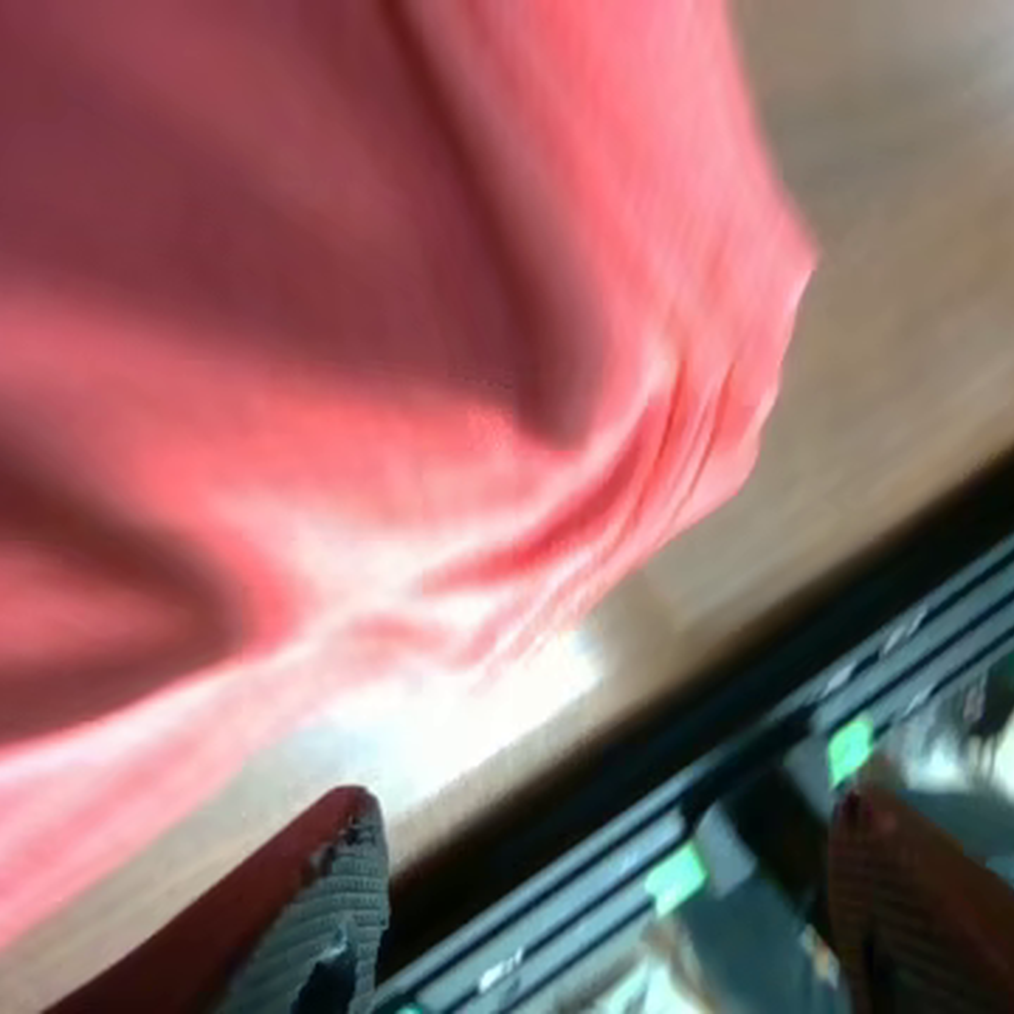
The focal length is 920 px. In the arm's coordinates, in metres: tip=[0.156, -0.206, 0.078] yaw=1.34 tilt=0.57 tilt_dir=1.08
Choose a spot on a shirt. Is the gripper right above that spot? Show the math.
Shirt: at (181, 367)
Going straight down, the gripper lands at: (339, 463)
Offset right in the image ~ -0.019 m
Offset up in the image ~ 0.021 m
Image right, in the arm's axes = (cos(yaw), sin(yaw)) = (cos(1.34), sin(1.34)) = (0.229, 0.973)
Image up, in the arm's axes = (-sin(yaw), cos(yaw)) = (-0.973, 0.229)
Move = offset right * image right + offset up * image up = -0.019 * (0.229, 0.973) + 0.021 * (-0.973, 0.229) = (-0.025, -0.014) m
New position = tip + move = (0.156, -0.206) + (-0.025, -0.014) = (0.131, -0.220) m
Distance to move = sqrt((-0.025)**2 + (-0.014)**2) = 0.029 m
Lined up (within 0.02 m)? 0.029 >= 0.02, so no
